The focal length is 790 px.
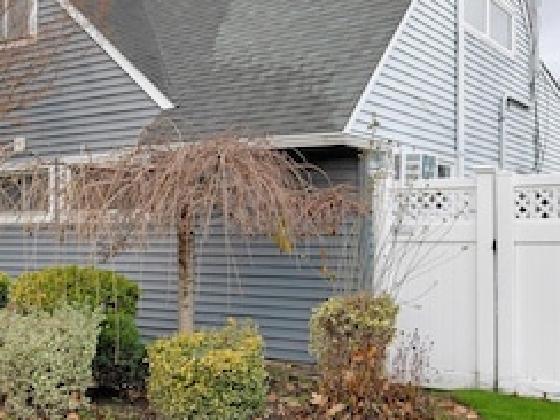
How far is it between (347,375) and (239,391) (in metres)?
0.99

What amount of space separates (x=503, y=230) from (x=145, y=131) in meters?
4.60

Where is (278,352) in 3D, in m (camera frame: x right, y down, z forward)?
(-0.05, 1.74, 9.90)

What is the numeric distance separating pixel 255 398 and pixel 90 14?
6.86 meters

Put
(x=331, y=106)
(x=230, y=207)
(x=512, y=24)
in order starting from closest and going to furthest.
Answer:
(x=230, y=207), (x=331, y=106), (x=512, y=24)

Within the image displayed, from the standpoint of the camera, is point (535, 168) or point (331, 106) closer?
point (331, 106)

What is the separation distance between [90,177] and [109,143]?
3.60 metres

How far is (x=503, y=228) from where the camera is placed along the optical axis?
8.38 meters

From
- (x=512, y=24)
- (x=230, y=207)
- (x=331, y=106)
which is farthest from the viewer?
(x=512, y=24)

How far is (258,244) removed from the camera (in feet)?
33.0

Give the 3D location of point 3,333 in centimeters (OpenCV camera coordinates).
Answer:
(-252, 115, 692)

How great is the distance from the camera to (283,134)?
9.43 meters

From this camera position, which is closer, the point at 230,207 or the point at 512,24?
the point at 230,207

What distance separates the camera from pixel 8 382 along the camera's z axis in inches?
259

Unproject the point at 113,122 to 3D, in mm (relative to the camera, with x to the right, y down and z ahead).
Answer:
(-2325, -1225, 10825)

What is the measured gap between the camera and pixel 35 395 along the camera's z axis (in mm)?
6490

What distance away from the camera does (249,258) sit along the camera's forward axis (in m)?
10.2

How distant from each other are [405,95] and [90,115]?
14.0 feet

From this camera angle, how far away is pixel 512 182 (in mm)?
8403

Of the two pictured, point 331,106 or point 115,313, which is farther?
point 331,106

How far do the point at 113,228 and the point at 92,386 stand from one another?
162 cm

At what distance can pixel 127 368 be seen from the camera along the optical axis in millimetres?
7799

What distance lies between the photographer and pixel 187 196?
6901 mm
